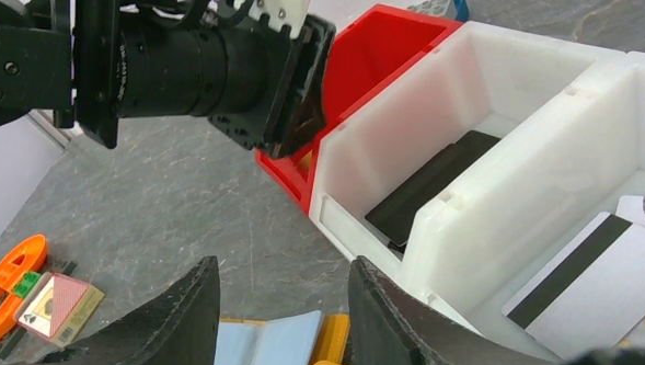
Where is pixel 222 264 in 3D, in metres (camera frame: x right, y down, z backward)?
(-0.091, 0.075, -0.421)

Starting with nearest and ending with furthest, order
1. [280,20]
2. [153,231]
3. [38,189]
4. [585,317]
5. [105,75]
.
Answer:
[105,75]
[585,317]
[280,20]
[153,231]
[38,189]

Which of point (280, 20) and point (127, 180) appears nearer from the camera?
point (280, 20)

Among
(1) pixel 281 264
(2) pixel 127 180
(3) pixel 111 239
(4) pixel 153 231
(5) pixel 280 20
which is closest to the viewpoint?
(5) pixel 280 20

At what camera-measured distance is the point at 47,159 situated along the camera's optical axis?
906mm

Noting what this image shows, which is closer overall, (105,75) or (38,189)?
(105,75)

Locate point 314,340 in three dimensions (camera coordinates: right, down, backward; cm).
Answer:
(-0.5, 9.6, -28.4)

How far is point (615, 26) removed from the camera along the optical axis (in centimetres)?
40.3

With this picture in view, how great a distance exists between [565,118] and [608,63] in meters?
0.045

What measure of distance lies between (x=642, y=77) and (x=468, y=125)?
13.6 centimetres

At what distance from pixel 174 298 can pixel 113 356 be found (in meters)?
0.033

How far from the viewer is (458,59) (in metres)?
0.350

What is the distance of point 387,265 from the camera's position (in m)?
0.286

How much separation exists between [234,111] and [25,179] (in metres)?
0.752

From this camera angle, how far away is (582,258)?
271 mm

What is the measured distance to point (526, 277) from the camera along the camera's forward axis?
0.281 m

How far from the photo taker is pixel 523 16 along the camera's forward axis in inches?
18.55

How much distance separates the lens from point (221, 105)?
0.955ft

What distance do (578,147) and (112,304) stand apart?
0.423 metres

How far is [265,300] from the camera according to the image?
1.205ft

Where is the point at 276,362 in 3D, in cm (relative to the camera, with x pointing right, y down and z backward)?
(-3.0, 11.6, -29.6)

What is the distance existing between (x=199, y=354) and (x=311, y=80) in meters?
0.242

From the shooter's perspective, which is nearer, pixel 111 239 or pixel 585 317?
pixel 585 317
